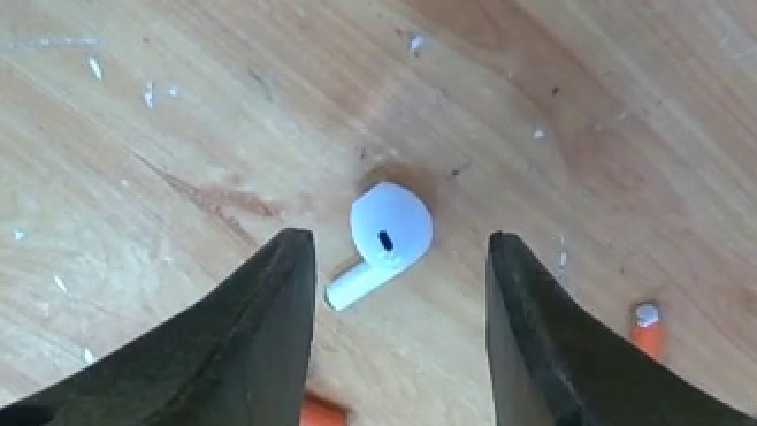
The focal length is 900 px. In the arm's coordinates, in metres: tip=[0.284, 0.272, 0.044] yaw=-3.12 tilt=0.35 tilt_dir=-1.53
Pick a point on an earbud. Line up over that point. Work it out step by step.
Earbud: pixel (390, 219)
Going straight down, the gripper lands at: (404, 167)
Gap right in the picture: about -0.003 m
Gap up in the picture: about -0.010 m
Picture right, in the arm's axes = (cos(yaw), sin(yaw)) = (cos(-3.12), sin(-3.12)) = (-1.000, -0.022)
Picture up, in the arm's axes = (-sin(yaw), cos(yaw)) = (0.022, -1.000)
Move = gap right * picture right + gap up * picture up = -0.003 * (-1.000, -0.022) + (-0.010) * (0.022, -1.000) = (0.003, 0.010) m
New position = tip + move = (0.284, 0.272) + (0.003, 0.010) = (0.287, 0.282) m
Length of the move = sqrt(0.003^2 + 0.010^2) = 0.010 m
Lined up to begin with (within 0.02 m)? 0.010 < 0.02, so yes
